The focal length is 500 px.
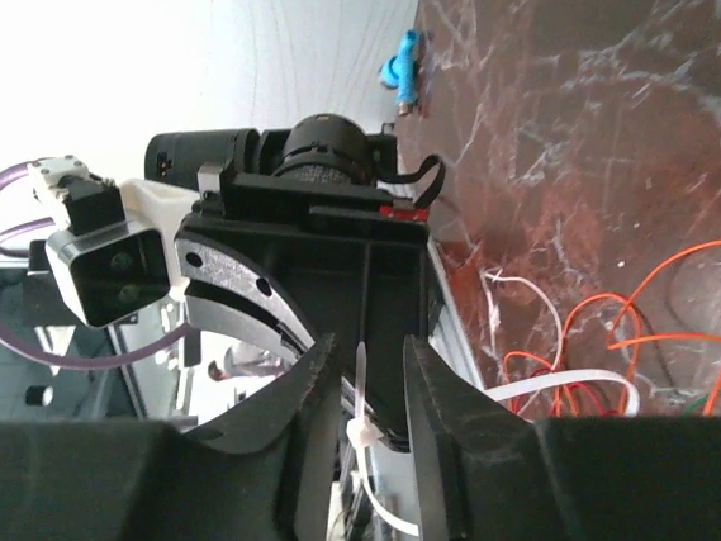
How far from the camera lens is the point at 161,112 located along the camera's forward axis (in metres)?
0.782

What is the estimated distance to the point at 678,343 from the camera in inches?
9.55

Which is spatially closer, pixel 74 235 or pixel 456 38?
pixel 74 235

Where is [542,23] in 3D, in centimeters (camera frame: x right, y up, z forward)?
(13.7, 18.5, 37.0)

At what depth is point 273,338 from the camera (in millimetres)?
199

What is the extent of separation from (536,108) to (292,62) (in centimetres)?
48.3

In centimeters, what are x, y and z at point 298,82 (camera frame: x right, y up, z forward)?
(-9.6, 29.0, 77.8)

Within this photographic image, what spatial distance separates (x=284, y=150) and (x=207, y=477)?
0.254 m

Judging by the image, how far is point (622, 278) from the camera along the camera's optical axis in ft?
0.929

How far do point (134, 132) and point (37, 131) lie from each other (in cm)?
14.2

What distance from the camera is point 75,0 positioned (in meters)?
0.663

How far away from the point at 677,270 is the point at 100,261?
27.1 centimetres

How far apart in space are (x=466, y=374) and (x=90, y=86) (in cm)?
67.3

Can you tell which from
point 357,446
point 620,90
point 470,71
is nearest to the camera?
point 357,446

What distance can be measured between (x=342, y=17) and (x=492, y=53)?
34.2 centimetres

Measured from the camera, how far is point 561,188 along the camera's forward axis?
0.345m

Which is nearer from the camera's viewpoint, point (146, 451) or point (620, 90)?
point (146, 451)

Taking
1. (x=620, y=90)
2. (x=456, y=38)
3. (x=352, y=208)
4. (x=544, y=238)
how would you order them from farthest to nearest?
(x=456, y=38) > (x=544, y=238) > (x=620, y=90) > (x=352, y=208)

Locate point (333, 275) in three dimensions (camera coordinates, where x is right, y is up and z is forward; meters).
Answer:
(-0.011, -0.002, 0.202)

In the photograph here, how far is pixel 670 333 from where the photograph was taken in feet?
0.813

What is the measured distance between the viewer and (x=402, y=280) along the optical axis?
20.1 cm

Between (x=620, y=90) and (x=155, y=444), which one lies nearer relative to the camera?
(x=155, y=444)

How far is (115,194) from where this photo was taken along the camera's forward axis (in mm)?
214
